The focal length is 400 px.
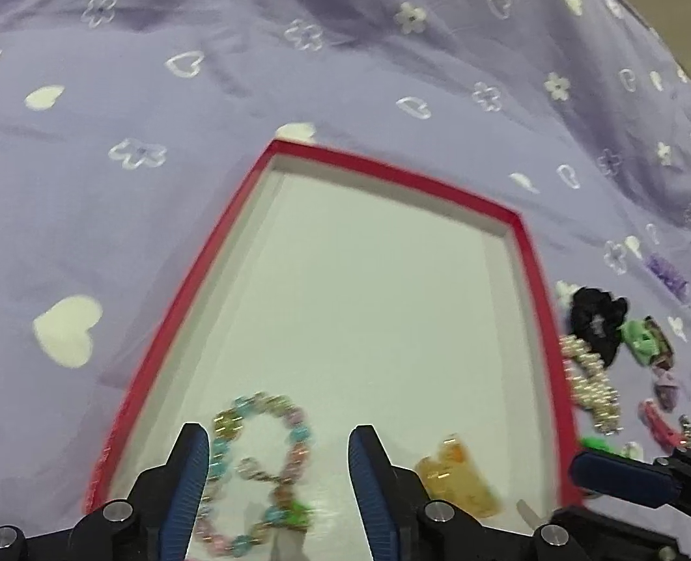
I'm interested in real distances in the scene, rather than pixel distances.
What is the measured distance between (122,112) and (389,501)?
344 mm

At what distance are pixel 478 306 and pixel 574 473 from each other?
5.37 inches

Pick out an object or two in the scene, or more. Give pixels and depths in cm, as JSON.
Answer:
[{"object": "shallow red-rimmed tray", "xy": [193, 290], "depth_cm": 18.9}]

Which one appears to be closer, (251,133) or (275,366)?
(275,366)

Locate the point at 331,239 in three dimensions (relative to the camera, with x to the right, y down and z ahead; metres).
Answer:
(-0.009, -0.028, 0.271)

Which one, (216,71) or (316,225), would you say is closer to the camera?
(316,225)

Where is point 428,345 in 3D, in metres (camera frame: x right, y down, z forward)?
(0.049, 0.037, 0.231)

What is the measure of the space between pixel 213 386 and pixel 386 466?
107 mm

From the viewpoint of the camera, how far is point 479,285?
0.923 feet

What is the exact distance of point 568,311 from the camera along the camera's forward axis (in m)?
0.30

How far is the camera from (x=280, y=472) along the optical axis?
0.16 meters

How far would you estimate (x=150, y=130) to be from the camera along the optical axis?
0.922 feet

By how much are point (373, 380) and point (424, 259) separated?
0.366 ft

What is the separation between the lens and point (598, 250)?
1.282 feet

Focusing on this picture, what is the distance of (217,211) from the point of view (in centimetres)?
25.2

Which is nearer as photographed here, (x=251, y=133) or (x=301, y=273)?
(x=301, y=273)

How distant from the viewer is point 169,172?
25.8cm

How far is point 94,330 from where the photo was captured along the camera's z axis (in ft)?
0.55
